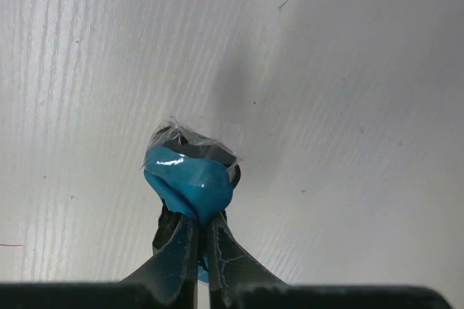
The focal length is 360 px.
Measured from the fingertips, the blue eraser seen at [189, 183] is 1 inch away.
